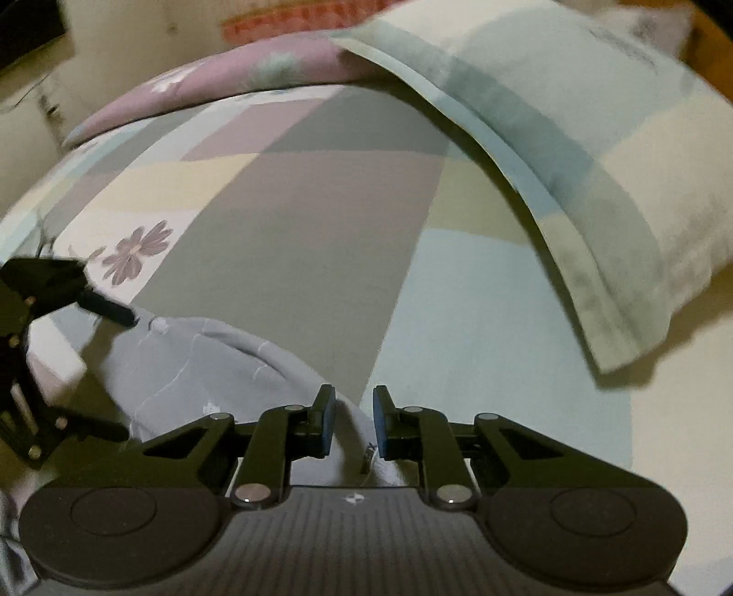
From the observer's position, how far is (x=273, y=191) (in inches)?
13.41

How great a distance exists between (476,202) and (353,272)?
13.7 cm

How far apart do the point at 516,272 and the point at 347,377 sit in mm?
147

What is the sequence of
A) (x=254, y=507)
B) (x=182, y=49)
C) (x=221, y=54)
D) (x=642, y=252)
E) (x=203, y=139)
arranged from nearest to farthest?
1. (x=254, y=507)
2. (x=642, y=252)
3. (x=203, y=139)
4. (x=221, y=54)
5. (x=182, y=49)

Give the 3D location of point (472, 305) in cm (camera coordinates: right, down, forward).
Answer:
(7.8, -0.7, 22.4)

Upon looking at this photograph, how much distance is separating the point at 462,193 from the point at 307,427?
0.277 meters

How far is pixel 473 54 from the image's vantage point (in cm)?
26.9

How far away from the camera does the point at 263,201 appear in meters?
0.332

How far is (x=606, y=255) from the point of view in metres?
0.164

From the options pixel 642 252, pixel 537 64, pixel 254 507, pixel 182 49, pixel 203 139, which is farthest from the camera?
pixel 182 49

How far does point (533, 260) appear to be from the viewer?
0.241m

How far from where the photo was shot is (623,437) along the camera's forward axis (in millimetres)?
151

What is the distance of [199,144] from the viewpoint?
19.05 inches

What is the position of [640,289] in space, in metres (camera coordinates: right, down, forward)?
(0.162, -0.015, 0.146)

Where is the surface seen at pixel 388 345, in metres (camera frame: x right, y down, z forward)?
(0.019, 0.019, 0.213)

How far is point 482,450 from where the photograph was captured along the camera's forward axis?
0.079 metres

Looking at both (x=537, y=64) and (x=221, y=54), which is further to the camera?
(x=221, y=54)

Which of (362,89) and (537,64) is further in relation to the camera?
(362,89)

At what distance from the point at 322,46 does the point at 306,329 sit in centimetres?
65.3

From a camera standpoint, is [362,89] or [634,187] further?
[362,89]

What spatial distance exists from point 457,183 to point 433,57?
0.614 feet

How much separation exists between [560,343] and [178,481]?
8.69 inches

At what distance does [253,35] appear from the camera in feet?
5.566
